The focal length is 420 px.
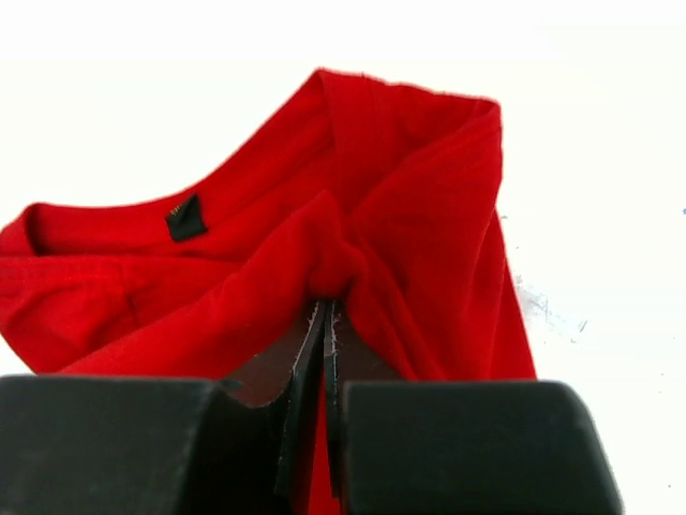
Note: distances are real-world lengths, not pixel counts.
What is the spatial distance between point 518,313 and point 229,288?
0.11 metres

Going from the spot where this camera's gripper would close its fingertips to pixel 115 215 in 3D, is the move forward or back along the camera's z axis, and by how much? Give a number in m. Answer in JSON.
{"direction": "forward", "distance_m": 0.029}

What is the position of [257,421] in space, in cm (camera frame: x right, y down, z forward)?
(-0.9, 1.7, 4.4)

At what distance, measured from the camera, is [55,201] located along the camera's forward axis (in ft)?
0.68

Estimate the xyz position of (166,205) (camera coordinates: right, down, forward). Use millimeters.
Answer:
(-74, -24, 175)

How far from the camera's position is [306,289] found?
14.4 centimetres

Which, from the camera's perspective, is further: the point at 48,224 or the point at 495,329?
the point at 48,224

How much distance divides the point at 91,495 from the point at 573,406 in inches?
1.42

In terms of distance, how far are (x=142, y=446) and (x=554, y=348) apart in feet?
0.54

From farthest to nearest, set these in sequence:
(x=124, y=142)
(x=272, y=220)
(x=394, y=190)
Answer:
(x=124, y=142) > (x=272, y=220) > (x=394, y=190)

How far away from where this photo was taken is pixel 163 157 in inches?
7.52

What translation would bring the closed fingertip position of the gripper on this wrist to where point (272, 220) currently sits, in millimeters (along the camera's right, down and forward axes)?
(-21, -33, 15)

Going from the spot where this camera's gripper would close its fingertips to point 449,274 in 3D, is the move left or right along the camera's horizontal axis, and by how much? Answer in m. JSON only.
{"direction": "right", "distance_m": 0.042}

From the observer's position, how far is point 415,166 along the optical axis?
0.14 meters

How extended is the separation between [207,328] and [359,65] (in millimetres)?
118

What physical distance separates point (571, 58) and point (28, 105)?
0.802 feet

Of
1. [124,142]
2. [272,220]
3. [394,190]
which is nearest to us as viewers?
[394,190]

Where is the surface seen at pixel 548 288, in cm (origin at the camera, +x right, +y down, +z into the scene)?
(7.9, 0.9, 16.1)

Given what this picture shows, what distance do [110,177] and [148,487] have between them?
20.4 centimetres

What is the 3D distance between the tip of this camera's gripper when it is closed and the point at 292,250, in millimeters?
25

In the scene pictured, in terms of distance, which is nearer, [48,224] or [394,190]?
[394,190]

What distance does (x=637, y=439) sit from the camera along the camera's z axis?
15.9cm

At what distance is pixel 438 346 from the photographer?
0.15 meters

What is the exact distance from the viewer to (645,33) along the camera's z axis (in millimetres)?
146

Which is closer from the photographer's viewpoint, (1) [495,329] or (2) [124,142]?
(1) [495,329]

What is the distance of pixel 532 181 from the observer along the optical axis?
0.16 metres

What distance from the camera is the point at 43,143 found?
0.20 m
